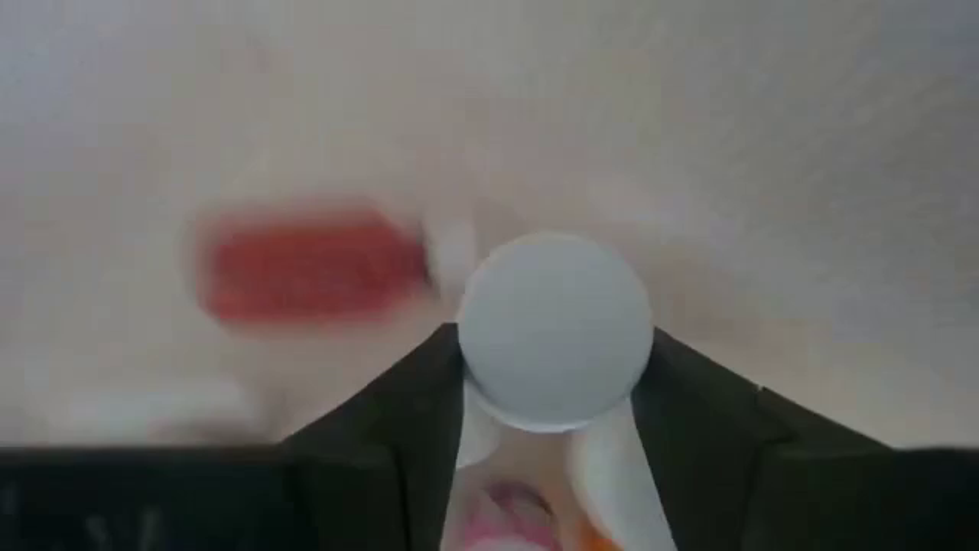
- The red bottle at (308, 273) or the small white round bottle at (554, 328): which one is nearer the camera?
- The small white round bottle, by the look of it.
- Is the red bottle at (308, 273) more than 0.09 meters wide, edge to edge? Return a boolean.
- false
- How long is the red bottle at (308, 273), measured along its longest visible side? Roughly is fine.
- Roughly 0.10 meters at its longest.
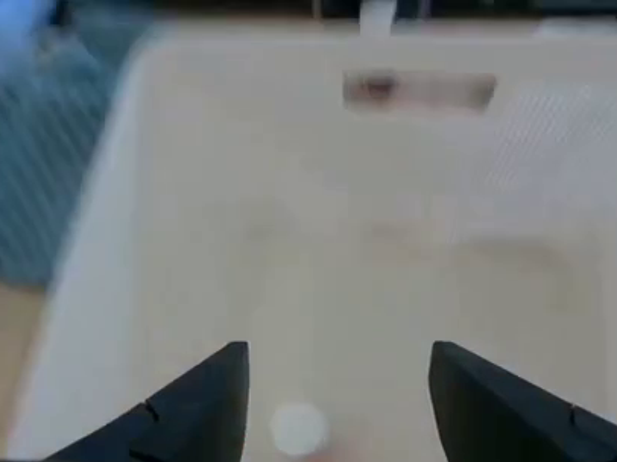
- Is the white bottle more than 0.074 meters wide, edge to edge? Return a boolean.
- false
